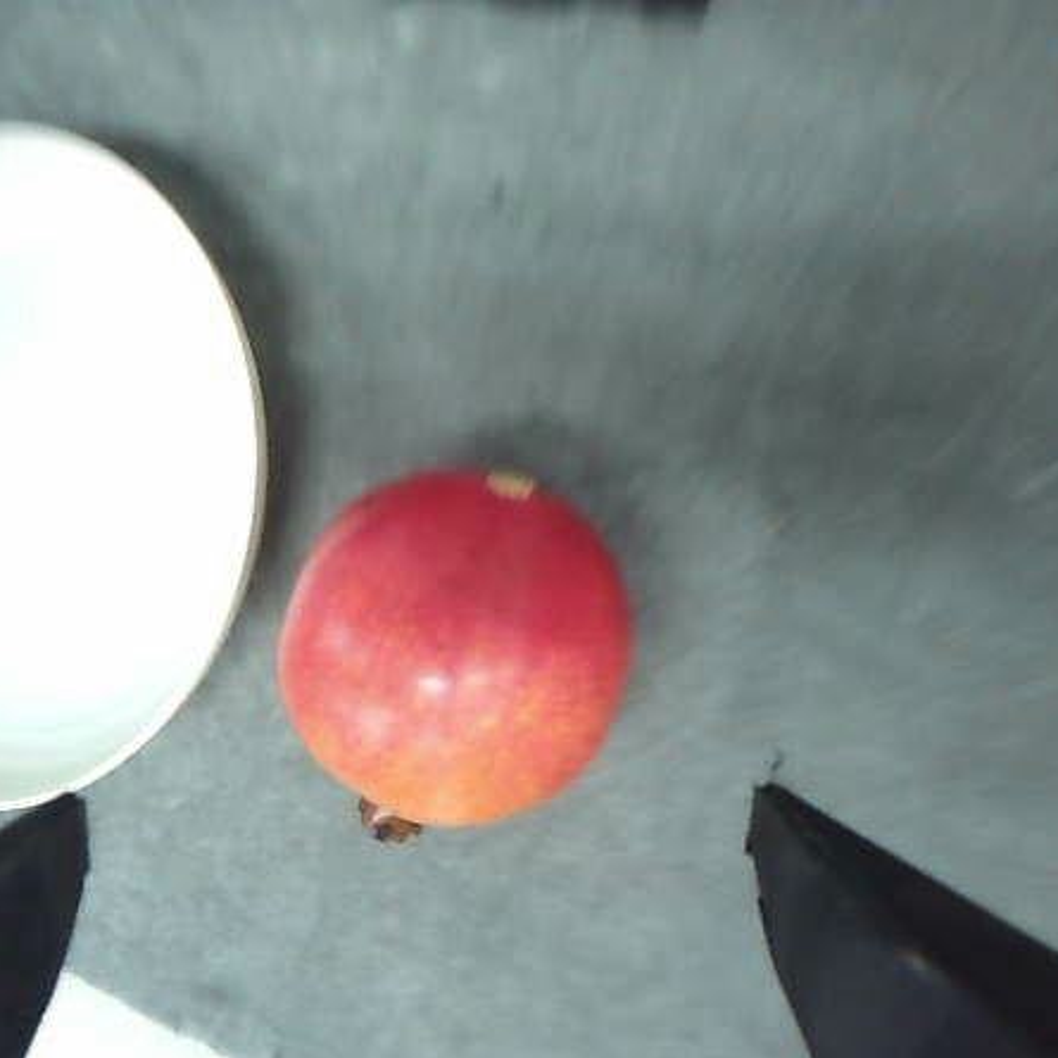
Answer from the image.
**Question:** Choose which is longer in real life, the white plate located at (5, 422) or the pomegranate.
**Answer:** the white plate

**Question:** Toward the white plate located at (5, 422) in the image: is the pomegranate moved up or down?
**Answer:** up

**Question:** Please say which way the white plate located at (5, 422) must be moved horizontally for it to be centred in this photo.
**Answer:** right

